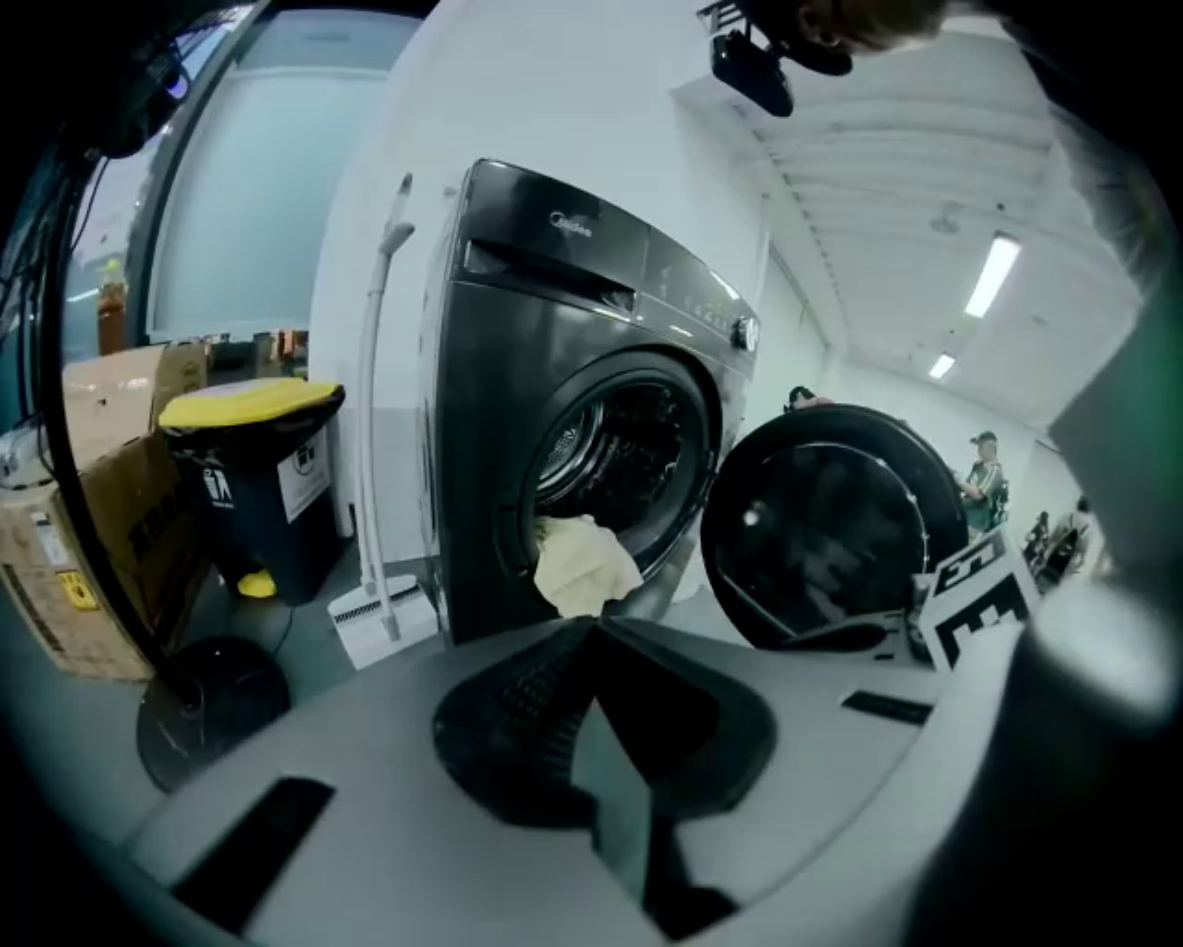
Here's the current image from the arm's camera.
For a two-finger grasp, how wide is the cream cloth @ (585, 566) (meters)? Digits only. 0.14
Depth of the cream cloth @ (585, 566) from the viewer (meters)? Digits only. 0.38
